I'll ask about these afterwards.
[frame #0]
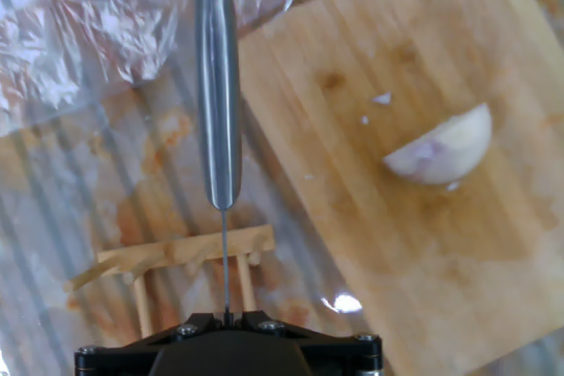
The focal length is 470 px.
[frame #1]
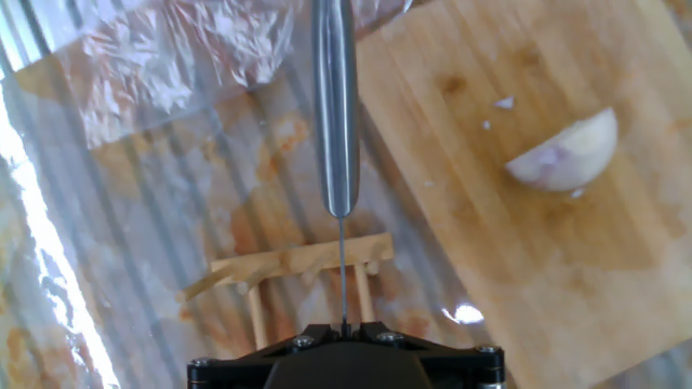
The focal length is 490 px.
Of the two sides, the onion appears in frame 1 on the right.
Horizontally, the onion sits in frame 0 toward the right.
